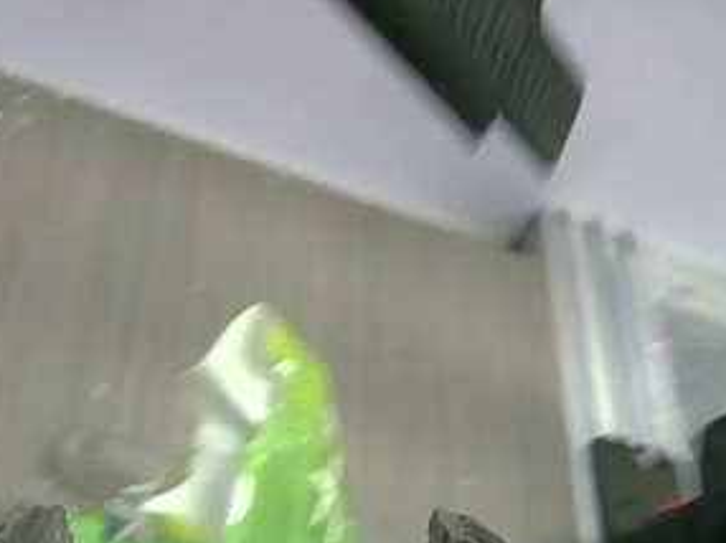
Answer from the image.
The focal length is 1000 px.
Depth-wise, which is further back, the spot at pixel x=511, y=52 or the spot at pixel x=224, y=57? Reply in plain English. Of the spot at pixel x=511, y=52 and the spot at pixel x=224, y=57, the more remote from the camera is the spot at pixel x=224, y=57.
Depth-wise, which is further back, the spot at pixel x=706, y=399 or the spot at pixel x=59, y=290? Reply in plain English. Of the spot at pixel x=706, y=399 and the spot at pixel x=59, y=290, the more remote from the camera is the spot at pixel x=706, y=399.
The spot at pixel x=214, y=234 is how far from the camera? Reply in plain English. The spot at pixel x=214, y=234 sits 63.3 centimeters from the camera.
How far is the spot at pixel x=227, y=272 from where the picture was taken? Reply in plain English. The z-distance from the camera to the spot at pixel x=227, y=272 is 61.6 centimeters.
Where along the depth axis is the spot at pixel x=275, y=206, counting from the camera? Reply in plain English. The camera sees the spot at pixel x=275, y=206 at a depth of 67.4 centimeters.
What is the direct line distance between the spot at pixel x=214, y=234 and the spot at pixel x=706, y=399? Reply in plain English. Measured point to point, the spot at pixel x=214, y=234 and the spot at pixel x=706, y=399 are 37.8 centimeters apart.
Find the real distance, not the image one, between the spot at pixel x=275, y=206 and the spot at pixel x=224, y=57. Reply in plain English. As the crow flies, the spot at pixel x=275, y=206 to the spot at pixel x=224, y=57 is 10.5 centimeters.
